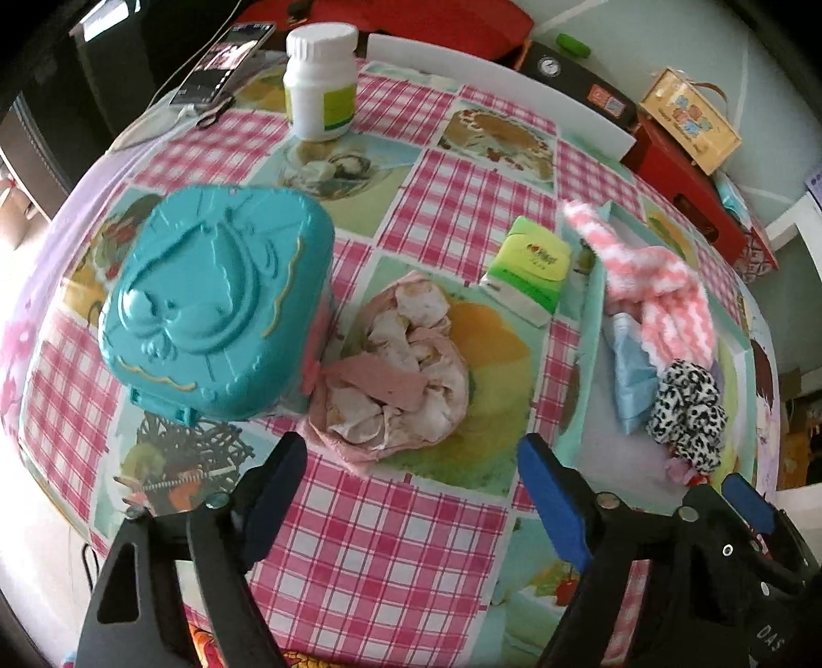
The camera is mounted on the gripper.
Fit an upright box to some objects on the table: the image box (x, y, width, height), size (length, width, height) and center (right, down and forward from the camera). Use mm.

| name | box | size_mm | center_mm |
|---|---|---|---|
| green tissue pack | [480, 216, 92, 111] | [64, 47, 24] | [75, -41, 192] |

